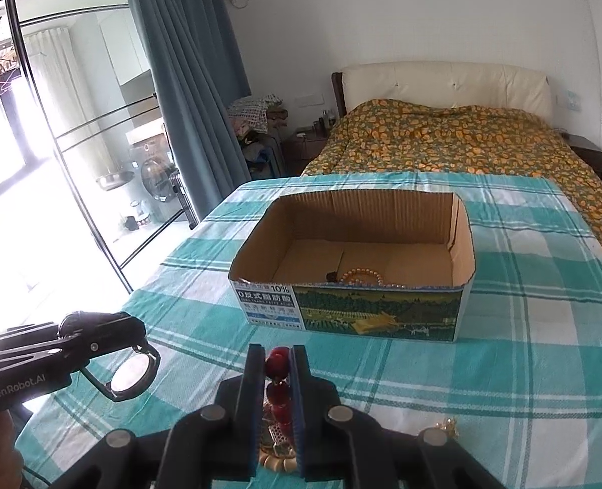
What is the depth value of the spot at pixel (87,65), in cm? approx. 217.1 cm
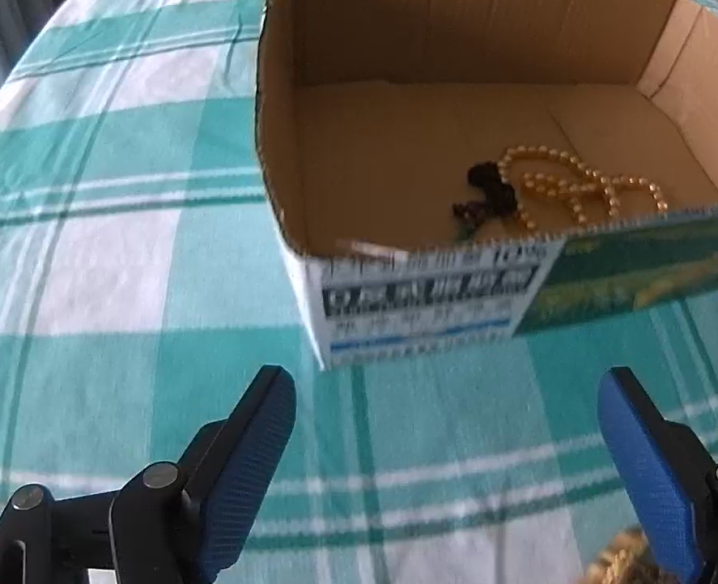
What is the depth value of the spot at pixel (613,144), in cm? approx. 29.0 cm
